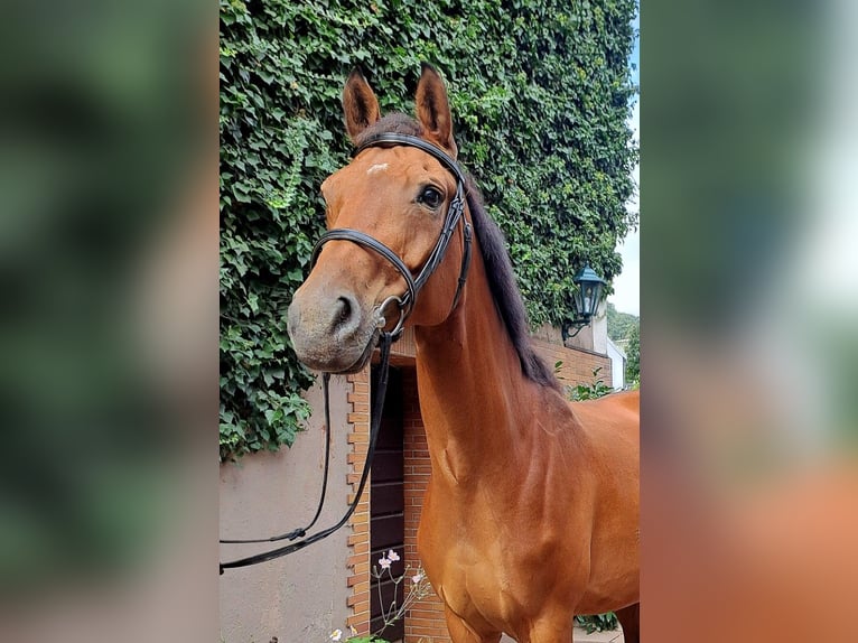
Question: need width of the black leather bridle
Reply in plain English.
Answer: I'd estimate 0.24 meters.

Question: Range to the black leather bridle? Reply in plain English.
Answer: Approximately 2.28 meters.

